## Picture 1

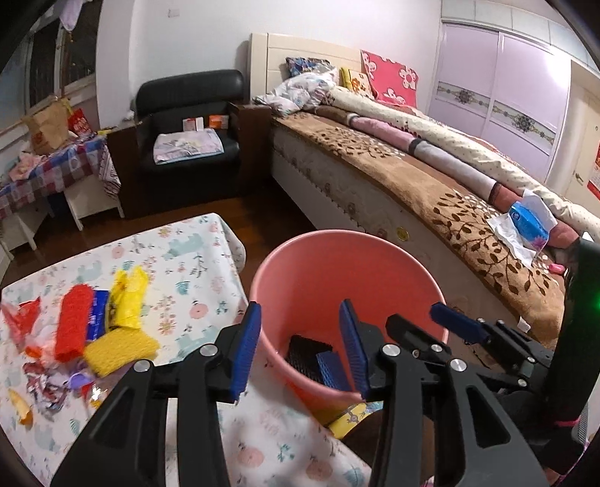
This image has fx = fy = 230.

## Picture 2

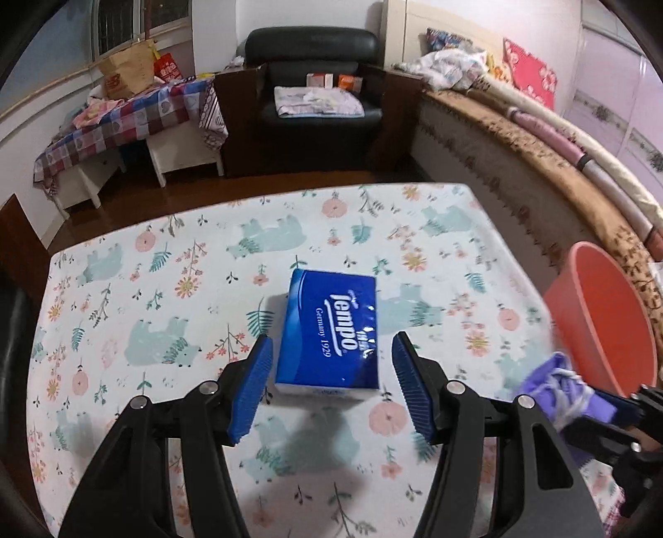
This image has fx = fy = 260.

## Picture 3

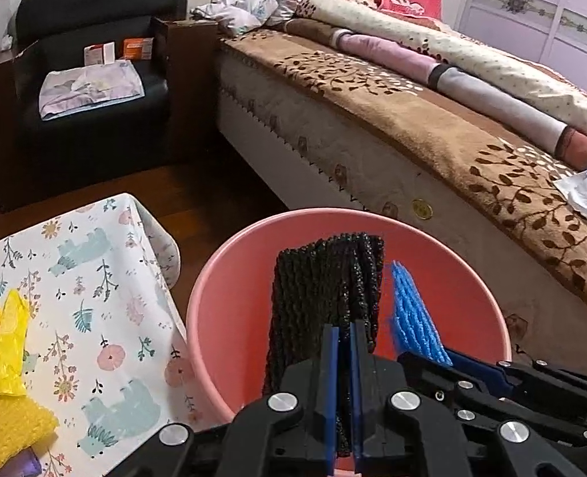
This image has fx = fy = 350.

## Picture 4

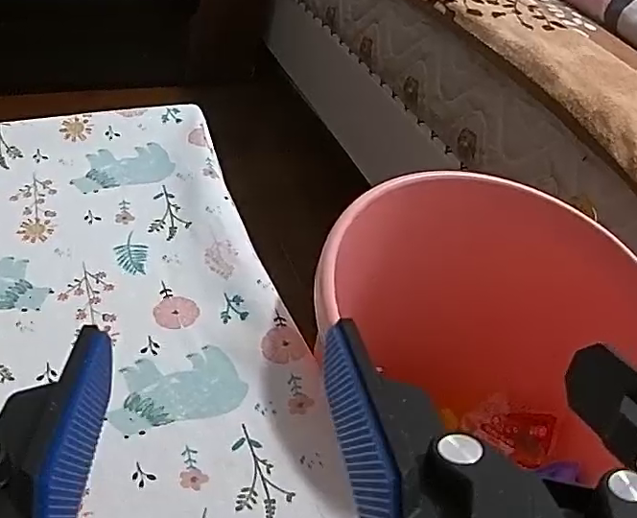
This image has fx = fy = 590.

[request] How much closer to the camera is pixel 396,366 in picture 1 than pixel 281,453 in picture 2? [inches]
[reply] 1.8 inches
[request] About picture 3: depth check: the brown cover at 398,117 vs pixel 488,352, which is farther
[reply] The brown cover at 398,117
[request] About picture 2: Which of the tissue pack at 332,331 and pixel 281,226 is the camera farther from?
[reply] Pixel 281,226
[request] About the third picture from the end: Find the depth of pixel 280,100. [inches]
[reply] 35.5 inches
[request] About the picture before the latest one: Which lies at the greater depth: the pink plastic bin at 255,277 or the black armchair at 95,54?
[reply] The black armchair
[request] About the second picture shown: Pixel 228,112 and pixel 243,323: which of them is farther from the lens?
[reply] Pixel 228,112
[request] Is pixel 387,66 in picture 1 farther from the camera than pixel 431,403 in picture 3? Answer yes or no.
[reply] Yes
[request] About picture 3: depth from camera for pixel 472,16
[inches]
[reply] 89.5 inches
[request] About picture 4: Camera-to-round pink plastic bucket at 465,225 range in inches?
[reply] 14.7 inches
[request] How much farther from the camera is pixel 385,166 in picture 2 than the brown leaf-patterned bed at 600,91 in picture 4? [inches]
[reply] 22.7 inches
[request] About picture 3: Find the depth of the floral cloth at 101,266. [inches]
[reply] 10.7 inches
